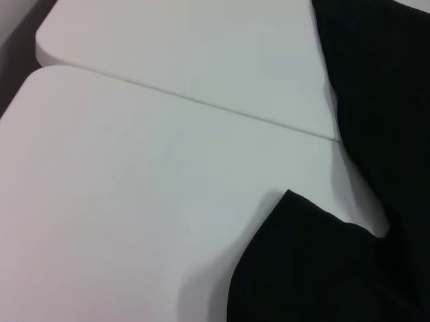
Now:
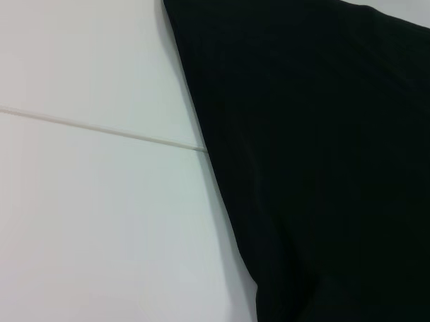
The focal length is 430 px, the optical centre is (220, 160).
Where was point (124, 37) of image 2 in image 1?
[299, 55]
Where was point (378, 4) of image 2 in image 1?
out of view
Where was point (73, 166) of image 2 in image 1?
[287, 156]
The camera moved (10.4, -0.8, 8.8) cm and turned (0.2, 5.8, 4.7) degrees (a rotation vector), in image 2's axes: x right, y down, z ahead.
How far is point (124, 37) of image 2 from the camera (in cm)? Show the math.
Match in image 1: (299, 55)
Lens distortion: small
Without the rotation = (299, 55) rotated by (-0.2, -5.8, -4.7) degrees = (246, 54)
Parallax in x = 246 - 124 = 122 px
Pixels from centre = 246 - 220 = 26 px
Depth = (focal length * move right - pixels from centre * move ahead) / parallax = (430 * 10.4 - 26 * 8.8) / 122 = (4472 - 228.8) / 122 = 4243.2 / 122 = 34.8 cm
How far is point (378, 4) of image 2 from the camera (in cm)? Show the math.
Match in image 1: out of view, so can't triangulate
Depth by eye ~ 58.8 cm
